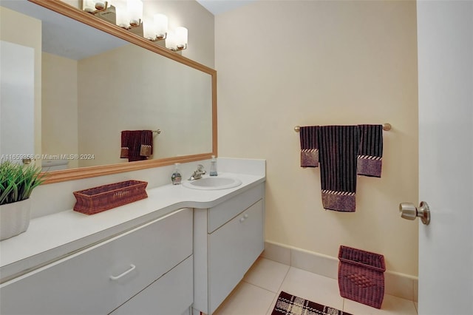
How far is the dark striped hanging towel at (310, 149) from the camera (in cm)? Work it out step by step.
Edges: (309, 126), (309, 167)
Real span ~ 30.5 cm
Span in pixels = 167 - 126 = 41 px
Focal length ~ 200 px
Depth = focal length * real span / span in pixels = 200 * 30.5 / 41 = 148.8 cm
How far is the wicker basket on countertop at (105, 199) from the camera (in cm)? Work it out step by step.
Edges: (73, 205), (146, 189)
Real span ~ 35.6 cm
Span in pixels = sqrt((146 - 73)**2 + (205 - 189)**2) = 75 px
Depth = focal length * real span / span in pixels = 200 * 35.6 / 75 = 94.9 cm
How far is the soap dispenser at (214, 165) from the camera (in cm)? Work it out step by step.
Edges: (213, 155), (213, 176)
Real span ~ 18.5 cm
Span in pixels = 176 - 155 = 21 px
Depth = focal length * real span / span in pixels = 200 * 18.5 / 21 = 176.2 cm
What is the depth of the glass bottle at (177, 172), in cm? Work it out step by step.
Edges: (176, 163), (176, 184)
Real span ~ 15.9 cm
Span in pixels = 184 - 163 = 21 px
Depth = focal length * real span / span in pixels = 200 * 15.9 / 21 = 151.4 cm
